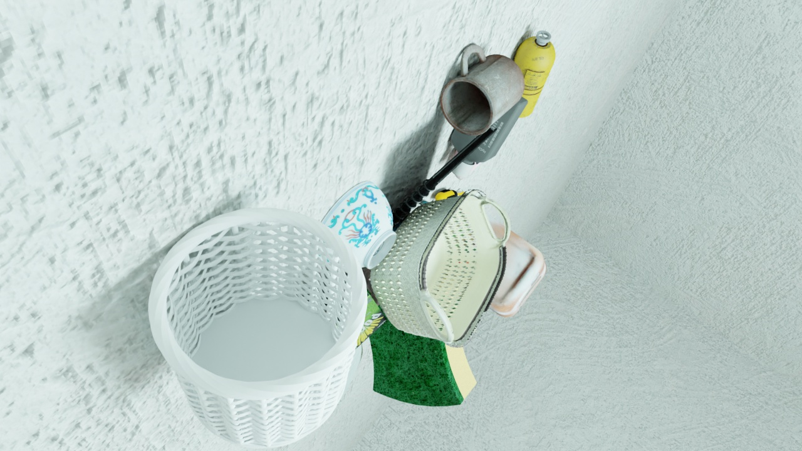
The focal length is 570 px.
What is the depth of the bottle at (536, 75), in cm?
104.6
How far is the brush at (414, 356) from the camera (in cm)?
109.8
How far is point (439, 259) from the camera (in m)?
0.843
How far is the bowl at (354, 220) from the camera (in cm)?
83.4
